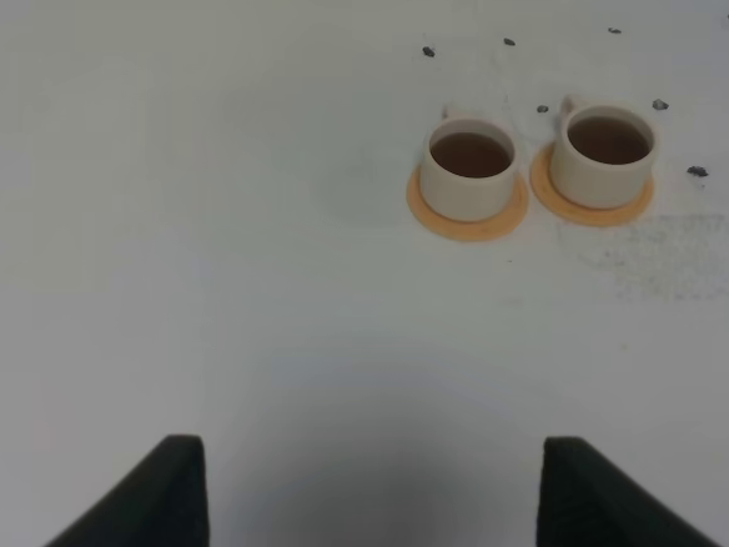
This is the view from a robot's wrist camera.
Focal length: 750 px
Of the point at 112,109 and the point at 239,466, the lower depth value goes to the point at 239,466.
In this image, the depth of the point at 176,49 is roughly 54.4 cm.
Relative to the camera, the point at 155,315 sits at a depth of 40.7 cm.
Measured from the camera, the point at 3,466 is 35.5 cm away.
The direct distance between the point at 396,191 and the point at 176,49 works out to 20.5 cm.
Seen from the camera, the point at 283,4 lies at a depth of 57.7 cm.
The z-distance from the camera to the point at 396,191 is 46.4 cm.
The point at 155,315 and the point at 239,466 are 10.0 cm apart.
